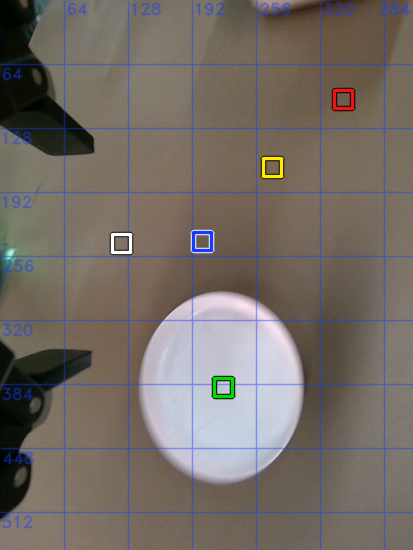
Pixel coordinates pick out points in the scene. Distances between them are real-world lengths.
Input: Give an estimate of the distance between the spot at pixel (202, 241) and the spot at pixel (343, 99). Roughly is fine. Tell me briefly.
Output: Straight line: 23 centimeters.
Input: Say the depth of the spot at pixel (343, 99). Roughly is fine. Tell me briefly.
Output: Around 37 centimeters.
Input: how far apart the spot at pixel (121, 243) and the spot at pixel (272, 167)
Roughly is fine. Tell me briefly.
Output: Estimated: 23 centimeters.
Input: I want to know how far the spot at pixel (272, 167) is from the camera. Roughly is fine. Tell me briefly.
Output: Approximately 39 centimeters.
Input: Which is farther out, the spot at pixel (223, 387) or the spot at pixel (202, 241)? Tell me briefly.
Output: The spot at pixel (202, 241) is more distant.
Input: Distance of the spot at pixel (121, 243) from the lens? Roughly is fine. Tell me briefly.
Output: The camera is 48 centimeters from the spot at pixel (121, 243).
